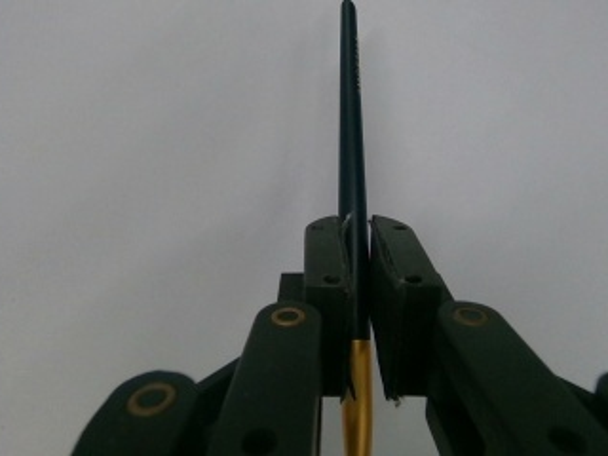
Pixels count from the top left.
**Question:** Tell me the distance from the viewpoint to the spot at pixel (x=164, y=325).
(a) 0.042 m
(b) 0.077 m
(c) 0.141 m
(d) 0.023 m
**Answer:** c

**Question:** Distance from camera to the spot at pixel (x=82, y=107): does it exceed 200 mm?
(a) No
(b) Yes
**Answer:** a

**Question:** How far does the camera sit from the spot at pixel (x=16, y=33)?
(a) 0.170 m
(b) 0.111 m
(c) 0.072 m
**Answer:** a

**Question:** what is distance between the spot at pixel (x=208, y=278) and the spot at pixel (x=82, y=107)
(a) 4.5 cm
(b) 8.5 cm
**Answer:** b

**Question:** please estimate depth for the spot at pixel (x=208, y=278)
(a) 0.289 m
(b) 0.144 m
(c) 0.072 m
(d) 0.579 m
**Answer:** b

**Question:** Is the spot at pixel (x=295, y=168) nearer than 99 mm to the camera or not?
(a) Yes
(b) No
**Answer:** b

